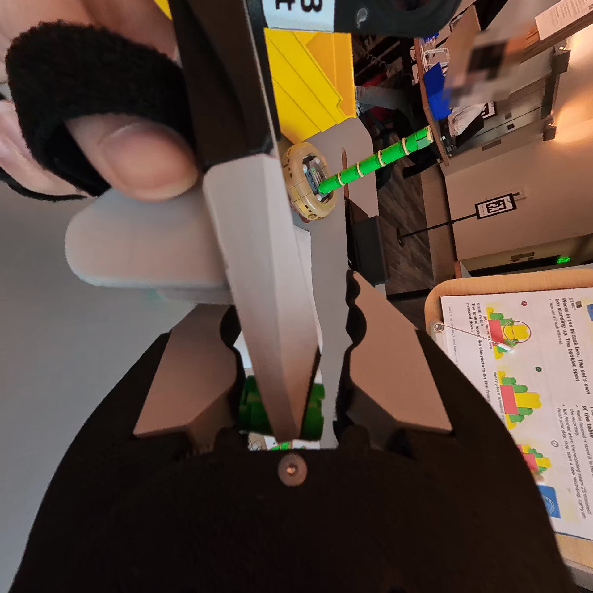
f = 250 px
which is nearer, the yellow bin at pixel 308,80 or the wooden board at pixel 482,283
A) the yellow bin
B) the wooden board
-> A
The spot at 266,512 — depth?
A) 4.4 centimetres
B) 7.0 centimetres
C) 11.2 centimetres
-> A
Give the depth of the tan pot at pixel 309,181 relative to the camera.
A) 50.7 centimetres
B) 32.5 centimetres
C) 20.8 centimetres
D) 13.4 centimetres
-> B
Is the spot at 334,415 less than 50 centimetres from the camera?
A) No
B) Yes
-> B
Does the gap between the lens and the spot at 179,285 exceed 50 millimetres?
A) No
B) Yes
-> B
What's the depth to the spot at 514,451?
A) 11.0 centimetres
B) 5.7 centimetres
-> B
